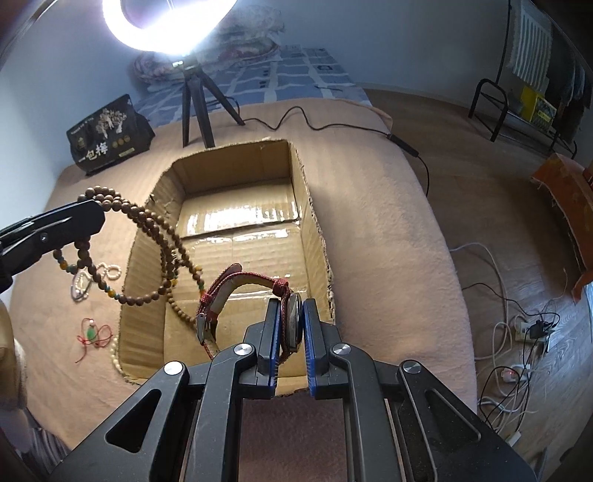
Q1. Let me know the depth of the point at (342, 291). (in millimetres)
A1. 215 millimetres

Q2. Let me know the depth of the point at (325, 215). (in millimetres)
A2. 266 millimetres

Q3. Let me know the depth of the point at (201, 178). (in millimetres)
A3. 280 millimetres

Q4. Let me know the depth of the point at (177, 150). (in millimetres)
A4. 390 millimetres

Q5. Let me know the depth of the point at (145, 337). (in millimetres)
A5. 167 millimetres

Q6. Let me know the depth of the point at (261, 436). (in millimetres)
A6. 146 millimetres

